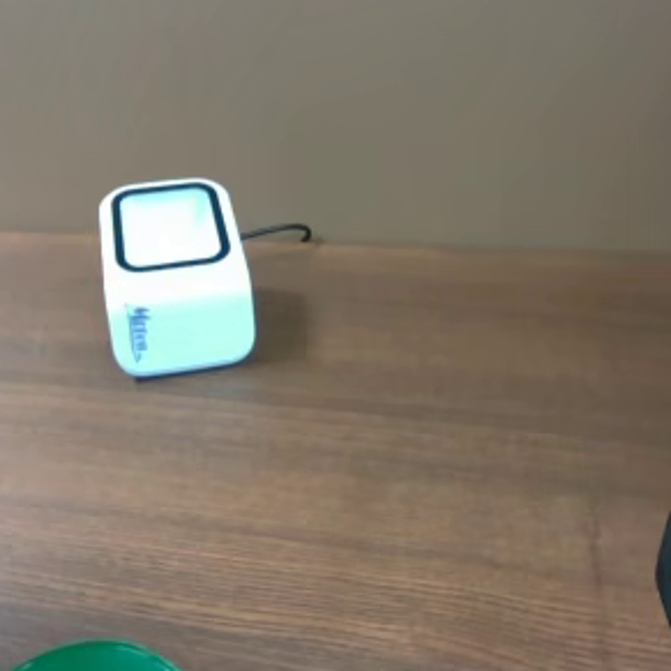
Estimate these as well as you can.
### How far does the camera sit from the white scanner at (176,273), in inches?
18.4 in

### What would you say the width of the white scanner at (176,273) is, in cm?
8.9 cm

